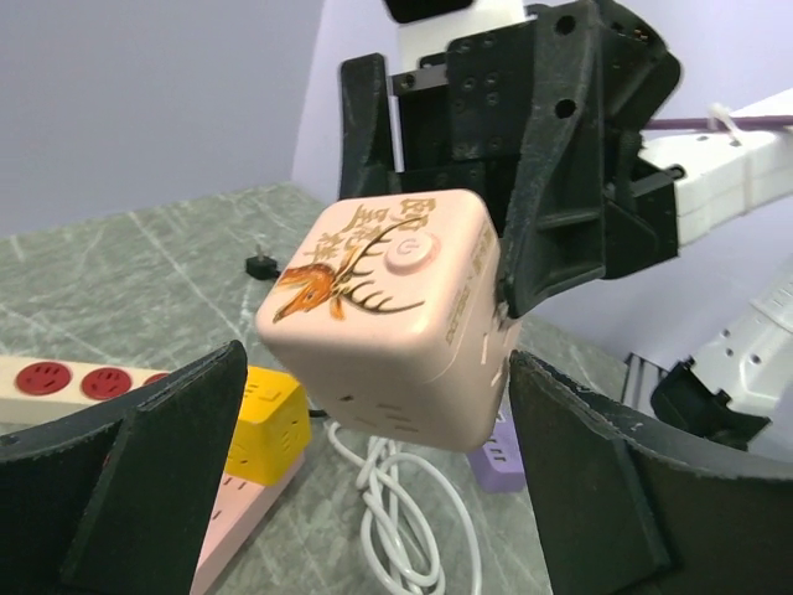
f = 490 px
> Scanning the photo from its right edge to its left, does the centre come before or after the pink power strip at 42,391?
before
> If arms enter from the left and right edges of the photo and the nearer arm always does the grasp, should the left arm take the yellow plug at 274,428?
yes
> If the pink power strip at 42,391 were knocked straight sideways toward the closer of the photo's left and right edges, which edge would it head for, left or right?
left
